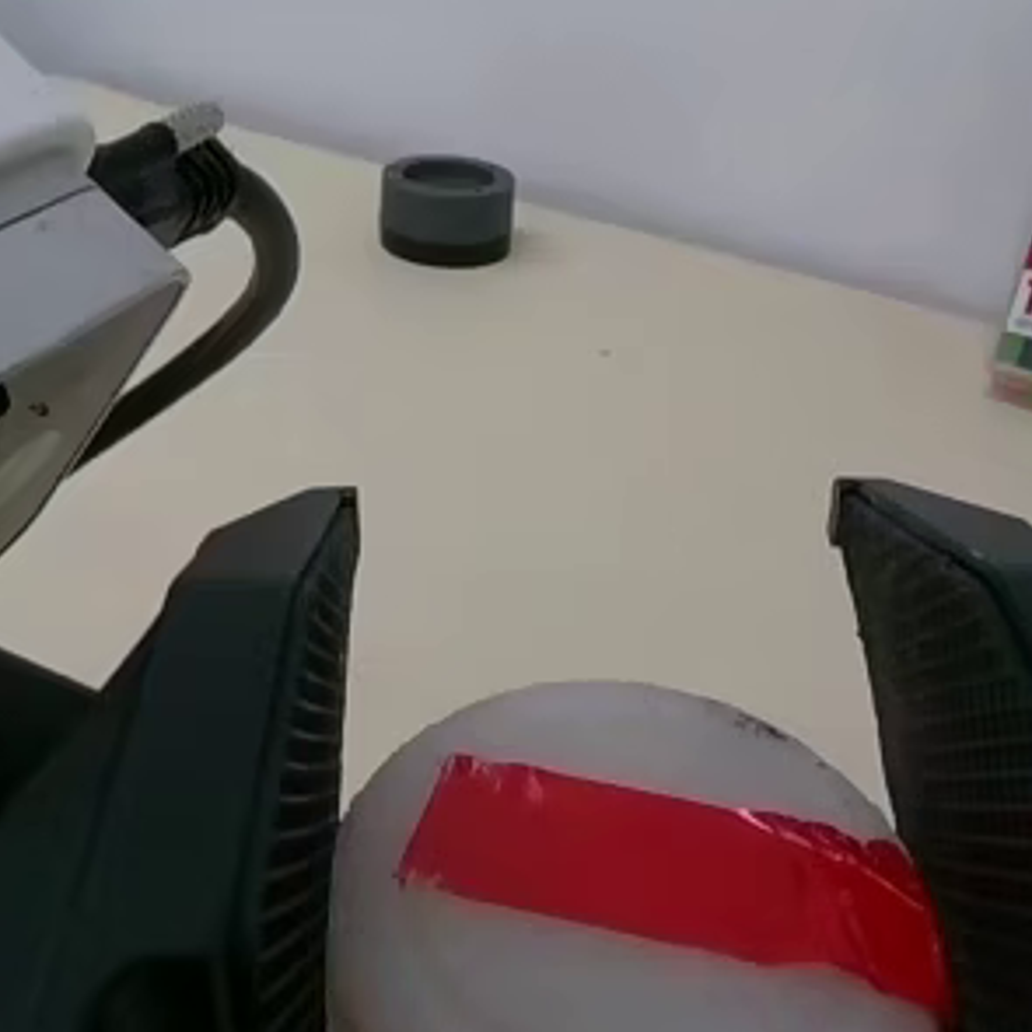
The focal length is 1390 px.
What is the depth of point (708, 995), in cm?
7.8
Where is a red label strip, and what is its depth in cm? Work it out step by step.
Location: (767, 890)
Edge pixels: (424, 808), (940, 935)
Span in the image = sqrt((940 - 424)**2 + (935 - 808)**2) = 531 px
Physical span ~ 3.2 cm
Depth = focal length * physical span / span in the image = 1390 * 3.2 / 531 = 8.4 cm
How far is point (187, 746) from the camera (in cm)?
6.8
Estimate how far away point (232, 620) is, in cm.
7.8
